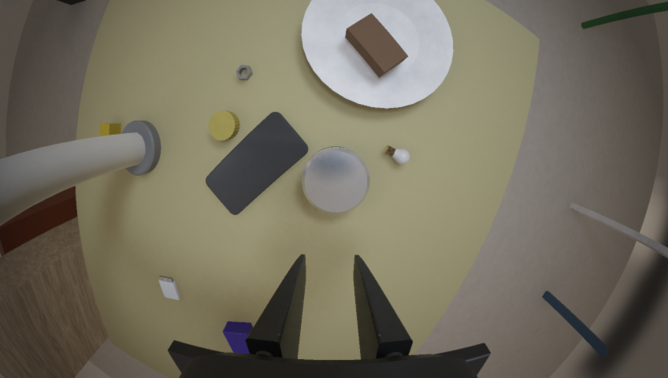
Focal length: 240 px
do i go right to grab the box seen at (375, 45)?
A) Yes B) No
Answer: A
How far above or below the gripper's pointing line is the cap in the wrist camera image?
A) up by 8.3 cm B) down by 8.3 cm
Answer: A
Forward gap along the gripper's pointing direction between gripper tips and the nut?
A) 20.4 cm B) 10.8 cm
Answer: A
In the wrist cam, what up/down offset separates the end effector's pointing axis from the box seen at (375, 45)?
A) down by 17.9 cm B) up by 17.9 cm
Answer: B
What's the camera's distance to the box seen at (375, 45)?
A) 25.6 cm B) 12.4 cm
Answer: A
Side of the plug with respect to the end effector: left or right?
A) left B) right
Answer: A
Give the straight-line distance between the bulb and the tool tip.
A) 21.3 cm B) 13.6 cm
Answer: A
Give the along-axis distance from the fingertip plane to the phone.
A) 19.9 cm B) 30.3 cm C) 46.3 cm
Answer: A
